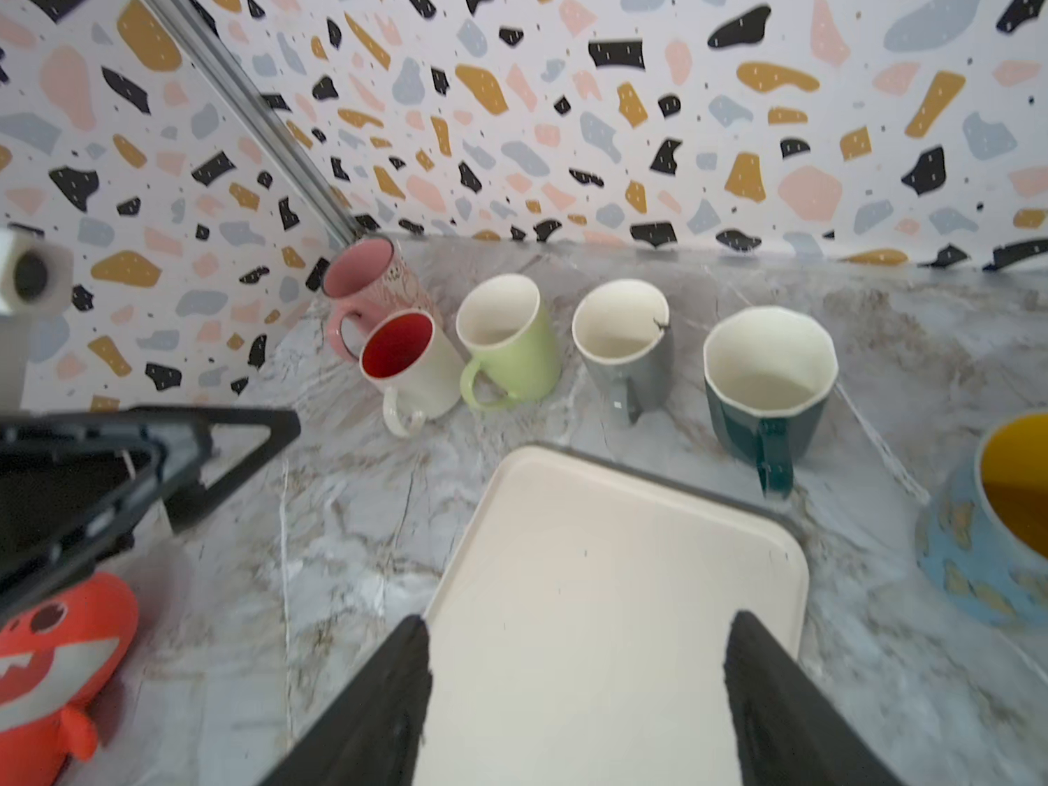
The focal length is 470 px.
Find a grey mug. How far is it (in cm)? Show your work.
Location: (622, 316)
Opposite edges: (603, 283), (659, 407)
Size in pixels = √((659 - 603)² + (407 - 283)²) = 136 px
Physical size ≈ 11.4 cm
Depth = focal length · physical size / size in pixels = 470 · 11.4 / 136 = 39.4 cm
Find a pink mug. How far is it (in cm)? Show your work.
Location: (372, 287)
Opposite edges: (331, 313), (415, 276)
Size in pixels = √((415 - 331)² + (313 - 276)²) = 92 px
Physical size ≈ 9.1 cm
Depth = focal length · physical size / size in pixels = 470 · 9.1 / 92 = 46.5 cm
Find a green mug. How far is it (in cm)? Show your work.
Location: (506, 301)
Opposite edges: (468, 350), (551, 329)
Size in pixels = √((551 - 468)² + (350 - 329)²) = 86 px
Physical size ≈ 7.6 cm
Depth = focal length · physical size / size in pixels = 470 · 7.6 / 86 = 41.5 cm
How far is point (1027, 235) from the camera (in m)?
0.416
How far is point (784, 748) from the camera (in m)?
0.071
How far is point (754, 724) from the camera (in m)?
0.081
